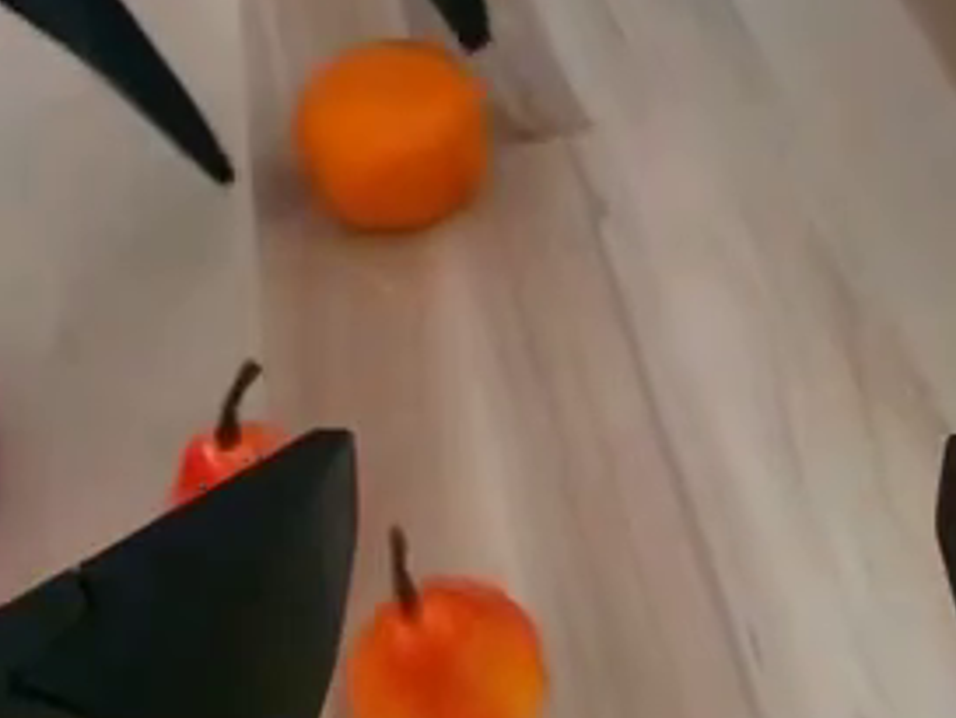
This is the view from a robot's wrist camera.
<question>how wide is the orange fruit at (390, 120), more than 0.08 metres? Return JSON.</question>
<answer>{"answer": false}</answer>
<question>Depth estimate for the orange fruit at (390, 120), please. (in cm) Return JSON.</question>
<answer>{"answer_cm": 24.2}</answer>
